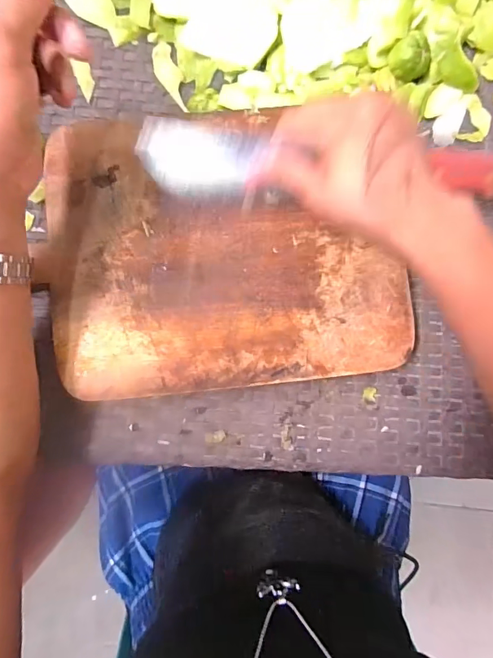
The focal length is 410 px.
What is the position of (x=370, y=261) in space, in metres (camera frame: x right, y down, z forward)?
(0.105, -0.057, 0.345)

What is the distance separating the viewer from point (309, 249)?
345 millimetres

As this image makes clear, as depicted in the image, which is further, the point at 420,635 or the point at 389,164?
the point at 420,635

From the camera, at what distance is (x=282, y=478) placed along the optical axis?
1.546 ft

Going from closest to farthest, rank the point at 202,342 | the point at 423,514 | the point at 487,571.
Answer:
the point at 202,342 → the point at 487,571 → the point at 423,514

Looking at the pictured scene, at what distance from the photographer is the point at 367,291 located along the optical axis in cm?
34.3

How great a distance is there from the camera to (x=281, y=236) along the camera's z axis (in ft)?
1.13

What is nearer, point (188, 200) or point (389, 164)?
point (389, 164)

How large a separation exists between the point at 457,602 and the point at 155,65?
4.265 feet

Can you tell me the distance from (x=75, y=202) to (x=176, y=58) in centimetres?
17.6

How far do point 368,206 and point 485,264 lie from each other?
8.8 centimetres

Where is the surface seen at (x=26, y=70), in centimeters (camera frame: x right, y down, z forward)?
(-12.0, -14.1, 22.3)

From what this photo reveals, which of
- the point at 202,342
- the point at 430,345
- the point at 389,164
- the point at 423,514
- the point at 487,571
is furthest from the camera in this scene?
the point at 423,514

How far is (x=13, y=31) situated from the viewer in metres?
0.21

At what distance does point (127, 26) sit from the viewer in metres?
0.38

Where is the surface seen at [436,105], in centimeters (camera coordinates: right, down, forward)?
(18.1, -21.3, 38.9)

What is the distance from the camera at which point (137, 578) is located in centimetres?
50.7

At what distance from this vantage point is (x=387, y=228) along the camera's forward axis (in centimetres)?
27.9

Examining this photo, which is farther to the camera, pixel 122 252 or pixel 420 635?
pixel 420 635

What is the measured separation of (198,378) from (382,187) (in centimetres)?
19.4

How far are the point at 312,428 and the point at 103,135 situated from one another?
12.21 inches

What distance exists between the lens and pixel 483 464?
1.195ft

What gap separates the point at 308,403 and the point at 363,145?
0.684 ft
